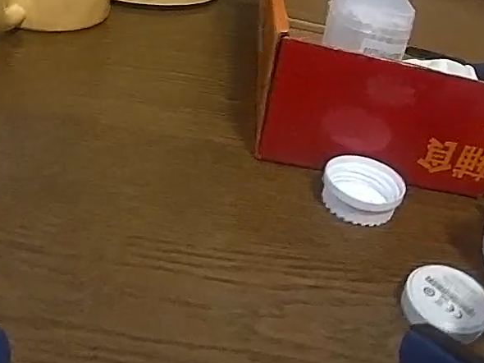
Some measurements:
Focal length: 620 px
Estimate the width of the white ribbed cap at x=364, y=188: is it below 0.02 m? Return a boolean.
False
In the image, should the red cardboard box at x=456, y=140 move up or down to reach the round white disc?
Down
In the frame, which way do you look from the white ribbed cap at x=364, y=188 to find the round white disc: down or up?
Down
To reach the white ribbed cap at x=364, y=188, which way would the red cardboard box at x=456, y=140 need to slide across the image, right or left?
Left
